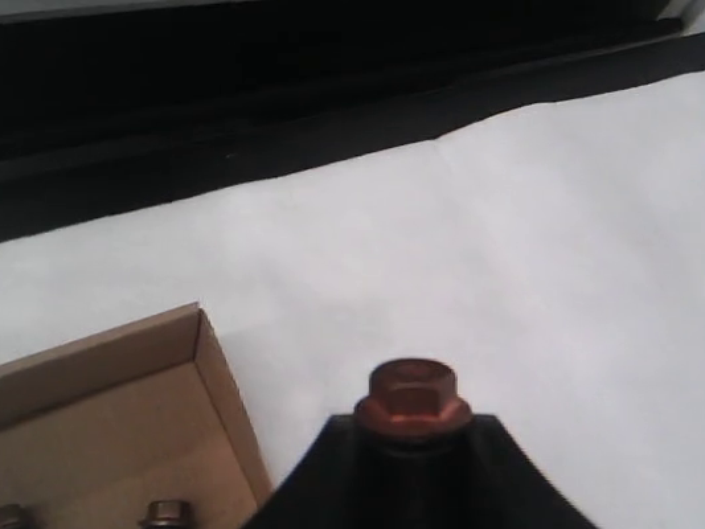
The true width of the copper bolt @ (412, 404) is 1.7 centimetres.
